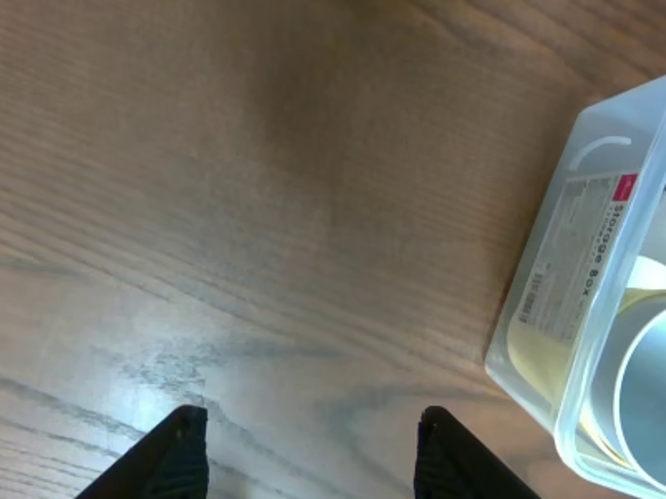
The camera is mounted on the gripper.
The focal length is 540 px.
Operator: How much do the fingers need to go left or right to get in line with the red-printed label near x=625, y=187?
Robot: right: 5.3 inches
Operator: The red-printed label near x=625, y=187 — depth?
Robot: roughly 8.7 inches
